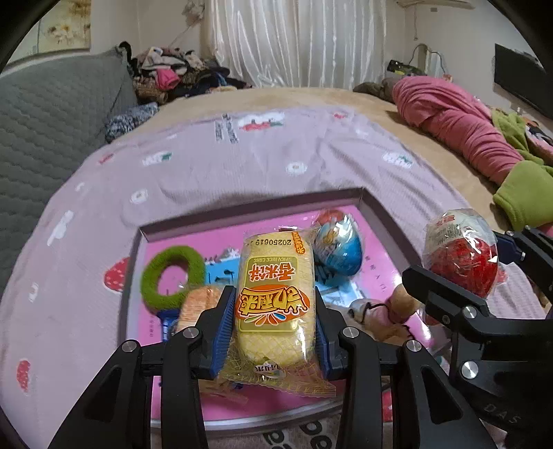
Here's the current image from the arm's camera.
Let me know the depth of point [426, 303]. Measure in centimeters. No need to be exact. about 8 centimeters
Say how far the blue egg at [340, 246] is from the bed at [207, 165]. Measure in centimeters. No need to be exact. about 29 centimeters
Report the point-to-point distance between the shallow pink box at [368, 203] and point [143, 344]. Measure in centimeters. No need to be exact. about 31 centimeters
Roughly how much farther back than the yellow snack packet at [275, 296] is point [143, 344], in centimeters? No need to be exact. about 6 centimeters
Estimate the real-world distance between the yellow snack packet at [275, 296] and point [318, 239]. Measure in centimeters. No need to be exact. about 12 centimeters
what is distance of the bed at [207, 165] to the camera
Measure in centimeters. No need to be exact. about 36 centimeters
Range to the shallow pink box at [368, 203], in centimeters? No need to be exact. about 26 centimeters
